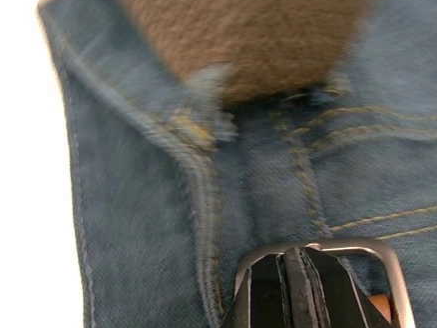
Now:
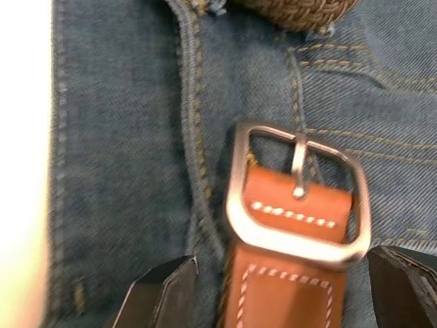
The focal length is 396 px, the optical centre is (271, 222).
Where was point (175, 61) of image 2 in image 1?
[183, 202]
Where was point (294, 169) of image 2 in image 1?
moved
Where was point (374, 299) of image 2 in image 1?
on the gripper
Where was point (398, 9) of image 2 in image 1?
[411, 45]
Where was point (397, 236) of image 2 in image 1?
out of view
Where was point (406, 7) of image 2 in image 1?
[421, 38]
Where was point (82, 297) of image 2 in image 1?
out of view
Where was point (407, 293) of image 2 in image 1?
on the gripper
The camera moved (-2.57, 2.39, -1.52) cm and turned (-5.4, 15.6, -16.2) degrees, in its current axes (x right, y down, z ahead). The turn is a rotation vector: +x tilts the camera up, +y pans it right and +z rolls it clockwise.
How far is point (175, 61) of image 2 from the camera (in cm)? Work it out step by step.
In image 1: (183, 202)
Lens distortion: small
Corrected for the turn = (183, 202) rotated by (5.4, -15.6, 16.2) degrees = (75, 117)
Shift in x = 75 − 175 = -100 px
Pixels from centre = 75 − 271 = -196 px
Depth = (focal length × move right − pixels from centre × move ahead) / shift = (396 × (-2.57) − (-196) × (-1.52)) / (-100) = (-1017.72 − 297.92) / (-100) = -1315.64 / (-100) = 13.2 cm
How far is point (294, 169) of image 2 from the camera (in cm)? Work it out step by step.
In image 1: it moved, so can't triangulate
Depth ≈ 12.3 cm
